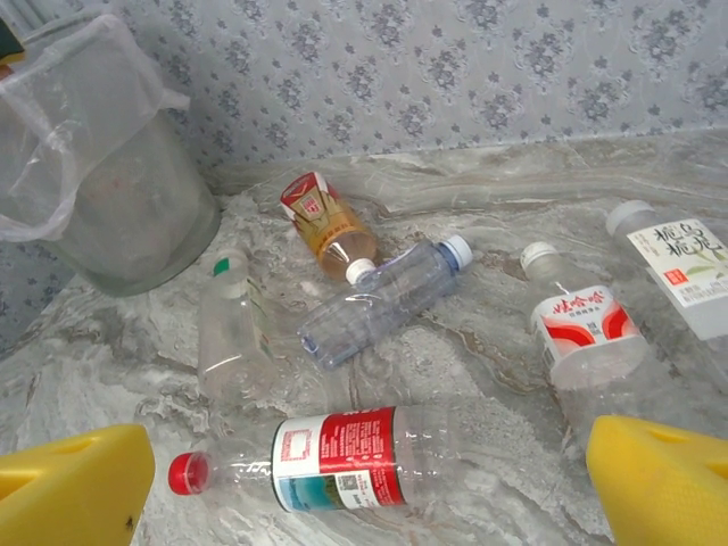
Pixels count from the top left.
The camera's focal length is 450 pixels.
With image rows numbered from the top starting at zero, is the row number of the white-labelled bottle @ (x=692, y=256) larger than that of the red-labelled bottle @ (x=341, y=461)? no
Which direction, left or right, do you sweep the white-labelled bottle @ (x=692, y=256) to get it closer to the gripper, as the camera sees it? left
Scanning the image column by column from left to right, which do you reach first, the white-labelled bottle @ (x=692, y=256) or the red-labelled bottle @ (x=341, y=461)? the red-labelled bottle
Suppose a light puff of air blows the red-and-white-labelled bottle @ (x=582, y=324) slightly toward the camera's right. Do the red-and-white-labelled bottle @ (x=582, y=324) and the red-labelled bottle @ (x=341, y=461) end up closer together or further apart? further apart
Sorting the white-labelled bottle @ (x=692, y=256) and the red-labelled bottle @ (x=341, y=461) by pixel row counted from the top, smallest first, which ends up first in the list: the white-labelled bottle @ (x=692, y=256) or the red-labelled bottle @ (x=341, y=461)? the white-labelled bottle
